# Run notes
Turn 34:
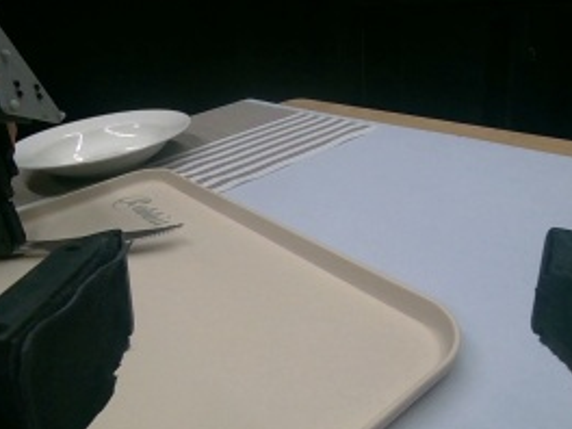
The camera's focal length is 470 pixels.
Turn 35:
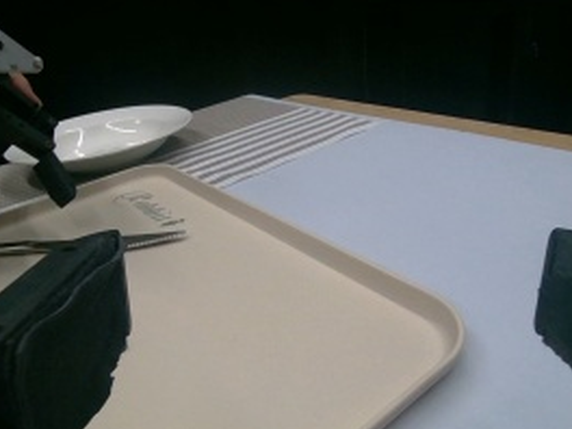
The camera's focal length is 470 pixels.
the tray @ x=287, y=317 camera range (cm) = 26
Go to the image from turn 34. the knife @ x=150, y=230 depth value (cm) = 37
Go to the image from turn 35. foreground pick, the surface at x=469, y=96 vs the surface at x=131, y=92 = surface at x=131, y=92
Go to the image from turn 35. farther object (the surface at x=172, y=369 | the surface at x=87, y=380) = surface at x=172, y=369
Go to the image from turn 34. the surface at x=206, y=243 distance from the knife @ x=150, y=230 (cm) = 5
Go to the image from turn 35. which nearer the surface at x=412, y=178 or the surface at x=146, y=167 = surface at x=412, y=178
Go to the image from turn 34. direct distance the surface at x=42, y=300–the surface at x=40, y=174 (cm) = 55
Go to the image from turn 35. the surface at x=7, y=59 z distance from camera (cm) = 30
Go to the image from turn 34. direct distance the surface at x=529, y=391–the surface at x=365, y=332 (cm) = 8
